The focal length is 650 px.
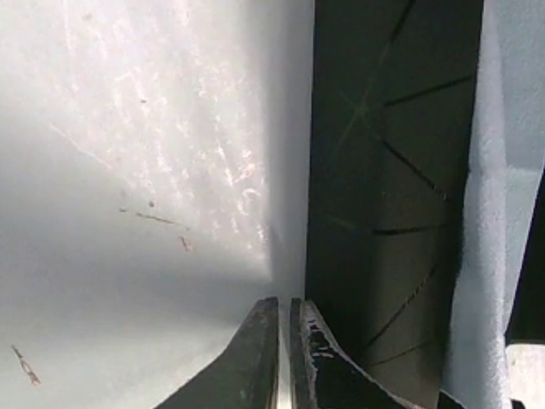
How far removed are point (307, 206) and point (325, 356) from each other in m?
0.051

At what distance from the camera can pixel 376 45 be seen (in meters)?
0.118

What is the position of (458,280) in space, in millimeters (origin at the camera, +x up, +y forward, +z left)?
(-16, 136, -39)

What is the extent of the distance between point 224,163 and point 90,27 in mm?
38

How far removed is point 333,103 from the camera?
0.127 metres

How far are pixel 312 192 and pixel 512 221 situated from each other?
5.7 centimetres

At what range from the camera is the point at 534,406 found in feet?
0.699

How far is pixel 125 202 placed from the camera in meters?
0.130

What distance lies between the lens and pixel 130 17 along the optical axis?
121 mm

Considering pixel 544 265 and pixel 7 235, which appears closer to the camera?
pixel 7 235

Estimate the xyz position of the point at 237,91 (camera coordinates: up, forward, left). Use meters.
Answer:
(0.023, 0.134, 0.007)

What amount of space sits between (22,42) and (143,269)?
5.0 centimetres

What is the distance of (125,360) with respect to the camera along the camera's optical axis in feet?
0.457

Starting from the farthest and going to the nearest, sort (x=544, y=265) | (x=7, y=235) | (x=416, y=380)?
(x=544, y=265) → (x=416, y=380) → (x=7, y=235)

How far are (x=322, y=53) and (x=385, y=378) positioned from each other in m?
0.071

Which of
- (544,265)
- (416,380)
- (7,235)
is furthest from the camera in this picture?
(544,265)

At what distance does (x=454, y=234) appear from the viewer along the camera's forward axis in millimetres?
131

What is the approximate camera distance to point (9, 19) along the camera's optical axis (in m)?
0.112

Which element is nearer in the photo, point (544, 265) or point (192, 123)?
point (192, 123)

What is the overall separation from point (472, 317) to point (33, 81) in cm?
9.8

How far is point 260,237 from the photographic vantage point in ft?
0.480

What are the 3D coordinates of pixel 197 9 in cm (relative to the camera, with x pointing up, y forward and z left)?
(3.8, 12.6, 1.4)
